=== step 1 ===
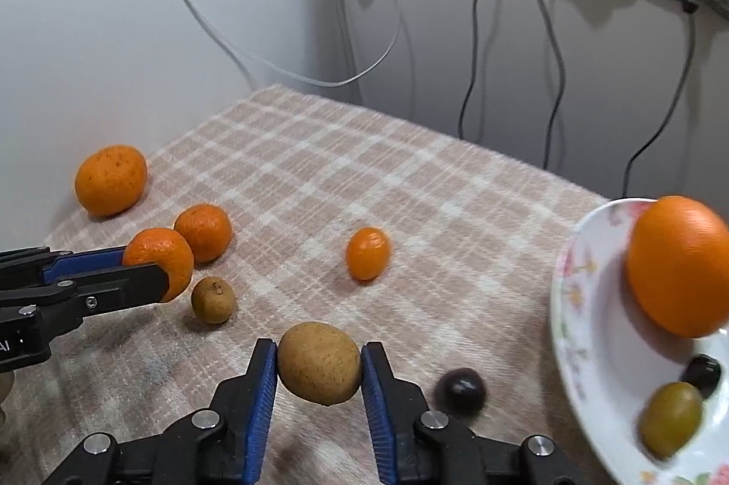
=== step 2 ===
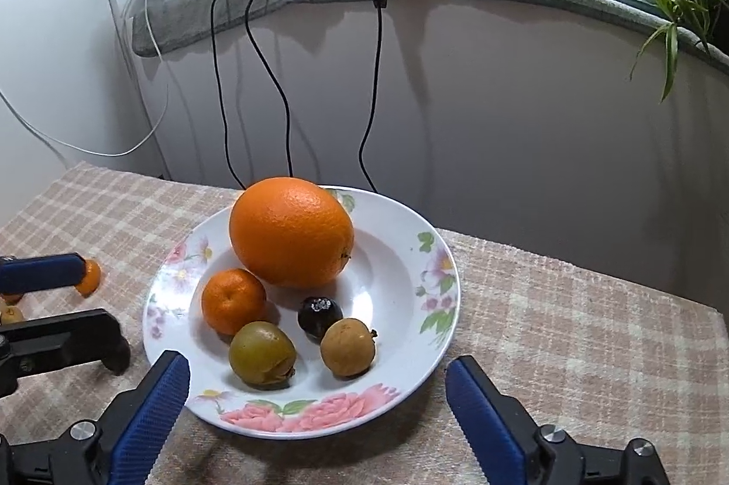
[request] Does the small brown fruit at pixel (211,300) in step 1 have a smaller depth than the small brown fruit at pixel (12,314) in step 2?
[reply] yes
